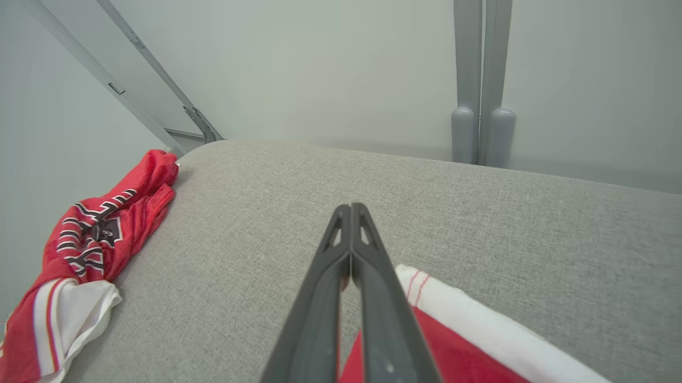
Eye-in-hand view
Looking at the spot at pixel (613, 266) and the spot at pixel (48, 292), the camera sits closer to the spot at pixel (613, 266).
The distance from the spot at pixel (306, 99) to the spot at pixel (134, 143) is 52.4 cm.
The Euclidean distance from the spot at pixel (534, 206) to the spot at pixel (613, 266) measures 5.9 cm.
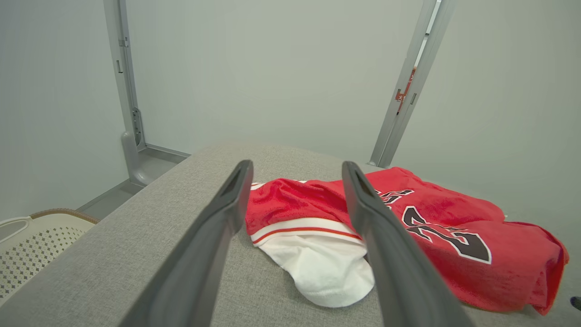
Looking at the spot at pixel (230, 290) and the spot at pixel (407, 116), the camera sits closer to the spot at pixel (230, 290).
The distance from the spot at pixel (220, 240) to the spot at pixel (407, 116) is 77.2 cm.
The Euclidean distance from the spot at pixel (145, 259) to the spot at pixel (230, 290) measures 10.1 cm.
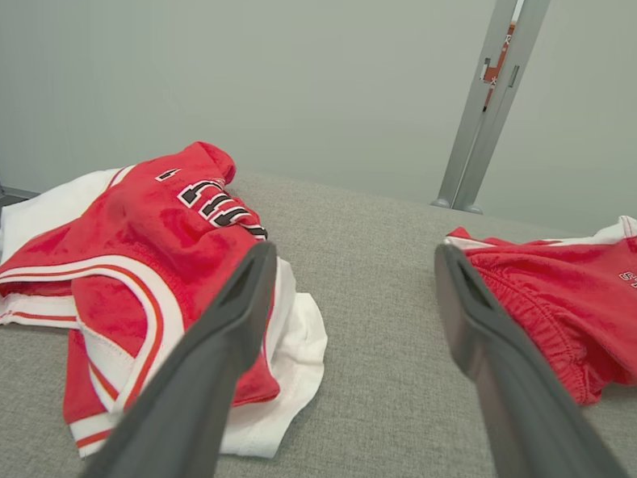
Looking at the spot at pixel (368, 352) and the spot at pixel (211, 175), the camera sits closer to the spot at pixel (368, 352).
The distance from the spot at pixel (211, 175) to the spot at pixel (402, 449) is 26.3 cm.
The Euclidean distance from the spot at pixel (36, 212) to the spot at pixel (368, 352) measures 29.7 cm.
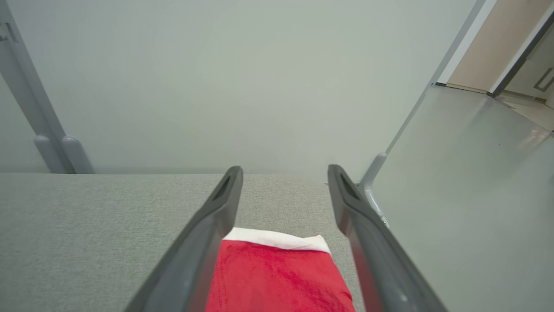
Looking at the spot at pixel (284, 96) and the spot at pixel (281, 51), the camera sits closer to the spot at pixel (281, 51).
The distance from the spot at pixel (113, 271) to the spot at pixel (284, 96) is 49.7 cm.
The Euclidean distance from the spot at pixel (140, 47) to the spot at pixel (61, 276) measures 42.6 cm.
